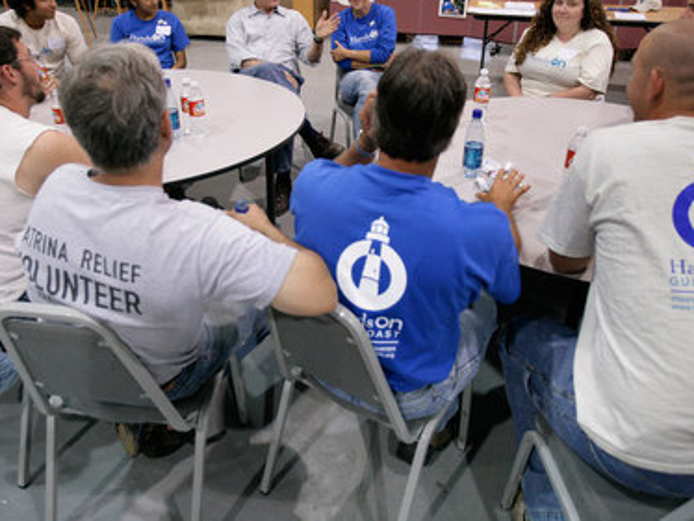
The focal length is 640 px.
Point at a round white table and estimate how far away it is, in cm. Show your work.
Pixel: (229, 127)
Edge pixels: (30, 117), (303, 121)
Apparent size = √((303 - 30)² + (121 - 117)²) = 273 px
Actual size ≈ 112.8 cm
Depth = focal length · actual size / apparent size = 640 · 112.8 / 273 = 264.4 cm
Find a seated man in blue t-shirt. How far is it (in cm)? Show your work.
Pixel: (414, 234)
Edge pixels: (396, 56), (444, 438)
Apparent size = √((444 - 396)² + (438 - 56)²) = 385 px
Actual size ≈ 87.1 cm
Depth = focal length · actual size / apparent size = 640 · 87.1 / 385 = 144.8 cm
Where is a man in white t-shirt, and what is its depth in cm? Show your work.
Pixel: (153, 240)
Edge pixels: (67, 80), (219, 366)
Apparent size = √((219 - 67)² + (366 - 80)²) = 324 px
Actual size ≈ 71.6 cm
Depth = focal length · actual size / apparent size = 640 · 71.6 / 324 = 141.4 cm
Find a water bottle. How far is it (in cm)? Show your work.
Pixel: (474, 145)
Edge pixels: (470, 178), (477, 108)
Apparent size = √((477 - 470)² + (178 - 108)²) = 70 px
Actual size ≈ 23.4 cm
Depth = focal length · actual size / apparent size = 640 · 23.4 / 70 = 213.9 cm
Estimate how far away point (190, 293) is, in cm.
142.1
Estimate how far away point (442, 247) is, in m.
1.385
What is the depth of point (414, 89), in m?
1.397
